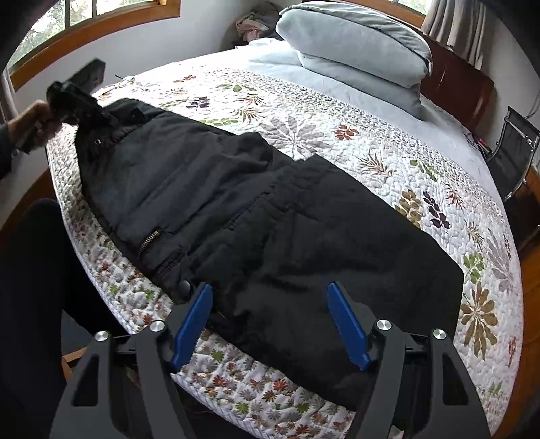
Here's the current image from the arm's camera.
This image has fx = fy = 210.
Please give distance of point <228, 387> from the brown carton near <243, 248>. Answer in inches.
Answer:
Not in this picture.
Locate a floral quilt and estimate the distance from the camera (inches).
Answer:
<337, 111>, 20.7 inches
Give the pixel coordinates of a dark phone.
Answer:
Not in view.
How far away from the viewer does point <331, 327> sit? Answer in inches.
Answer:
5.8 inches.
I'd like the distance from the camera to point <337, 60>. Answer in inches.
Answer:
25.5 inches.
